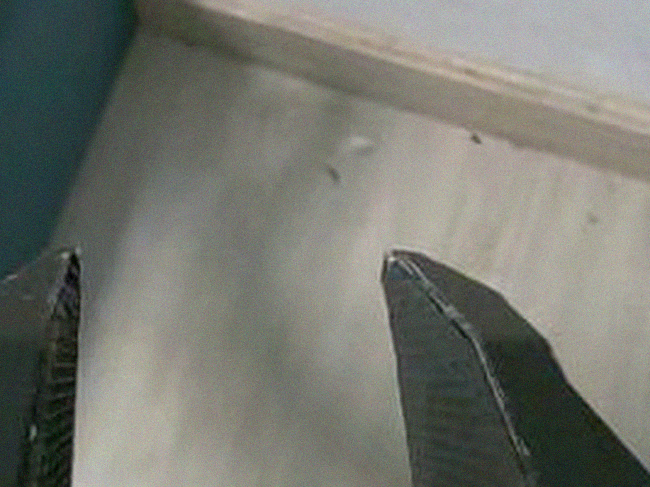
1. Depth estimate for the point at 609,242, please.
29.2 inches
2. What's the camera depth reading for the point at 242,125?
30.4 inches
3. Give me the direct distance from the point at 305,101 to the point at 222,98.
2.6 inches
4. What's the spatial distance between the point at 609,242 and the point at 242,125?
10.9 inches
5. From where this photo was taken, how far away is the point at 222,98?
30.7 inches
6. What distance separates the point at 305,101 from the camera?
30.6 inches
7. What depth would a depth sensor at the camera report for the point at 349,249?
29.3 inches
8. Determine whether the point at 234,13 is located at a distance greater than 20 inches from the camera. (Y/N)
Y
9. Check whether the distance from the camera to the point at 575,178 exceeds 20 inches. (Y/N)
Y
